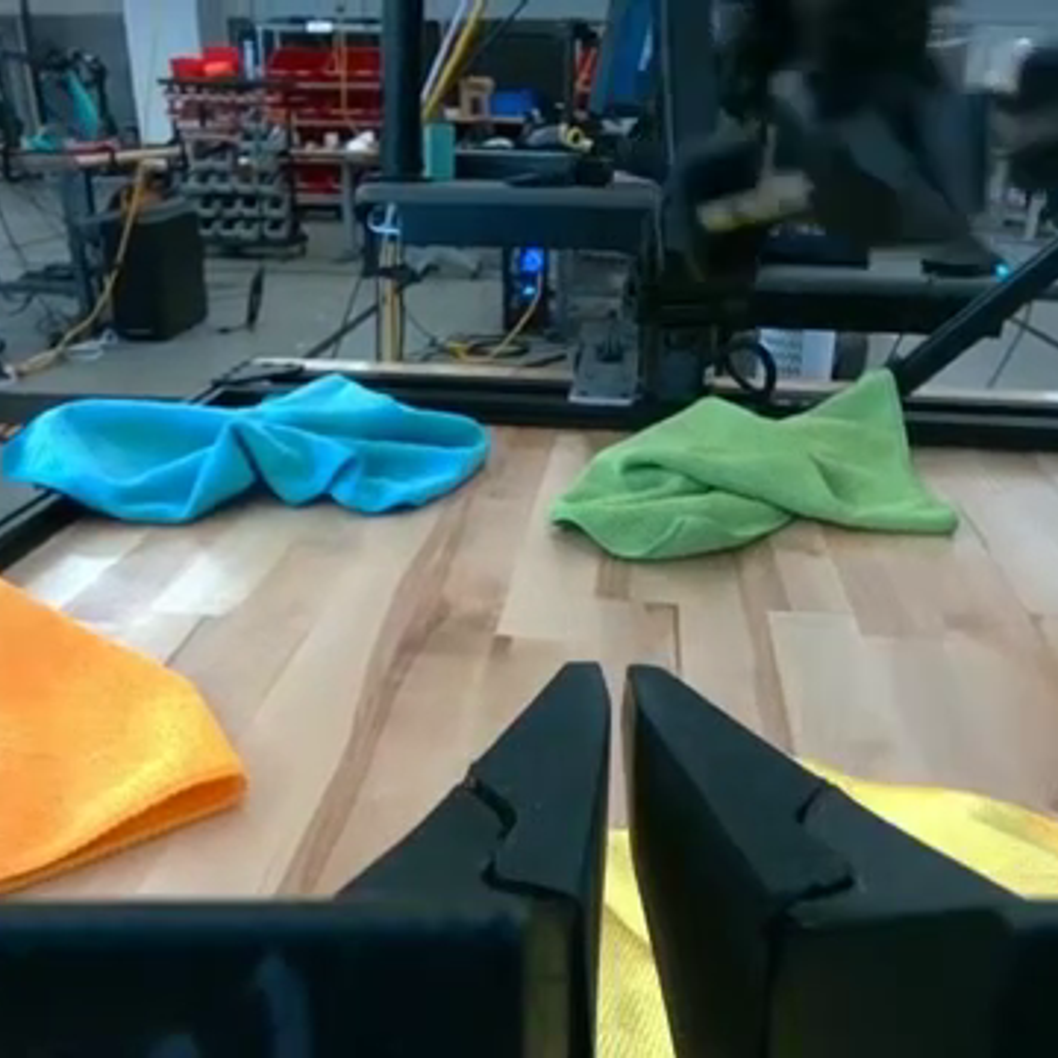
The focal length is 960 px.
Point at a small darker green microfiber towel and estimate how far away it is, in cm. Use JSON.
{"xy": [727, 471], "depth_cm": 47.0}
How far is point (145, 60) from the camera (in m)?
3.633
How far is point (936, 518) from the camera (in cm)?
43.6
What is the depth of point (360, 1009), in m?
0.036
